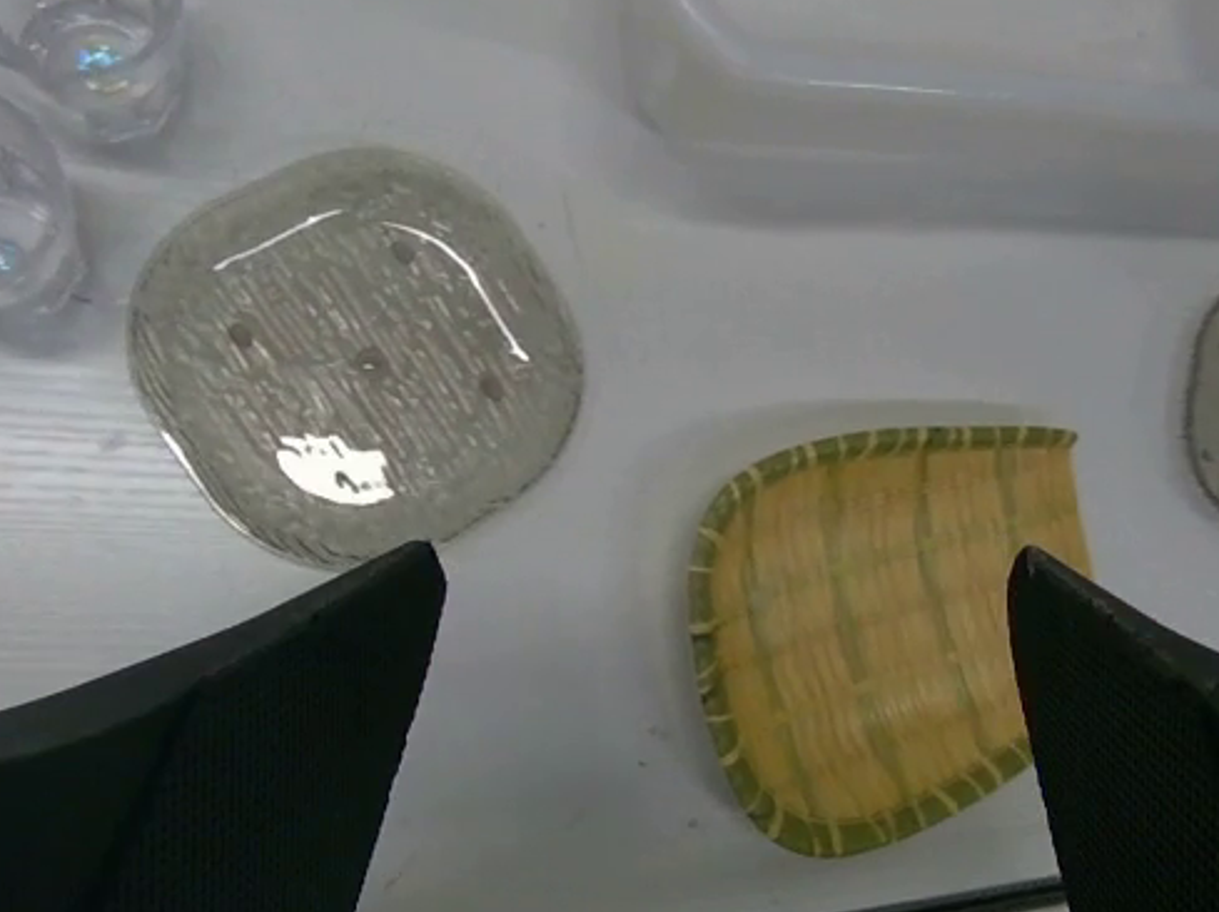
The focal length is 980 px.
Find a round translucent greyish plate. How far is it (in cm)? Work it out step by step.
Position in the image: (355, 350)
Opposite edges: (247, 188), (467, 527)
Size in the image = √((467 - 247)² + (527 - 188)²) = 404 px
True size ≈ 14.6 cm
Depth = focal length · true size / size in the image = 980 · 14.6 / 404 = 35.4 cm
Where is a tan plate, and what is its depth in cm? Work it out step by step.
Position in the image: (853, 556)
Opposite edges: (869, 432), (918, 830)
Size in the image = √((918 - 869)² + (830 - 432)²) = 401 px
True size ≈ 16.6 cm
Depth = focal length · true size / size in the image = 980 · 16.6 / 401 = 40.6 cm
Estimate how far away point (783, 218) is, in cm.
44.0
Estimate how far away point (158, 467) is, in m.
0.333
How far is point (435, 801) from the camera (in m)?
0.360
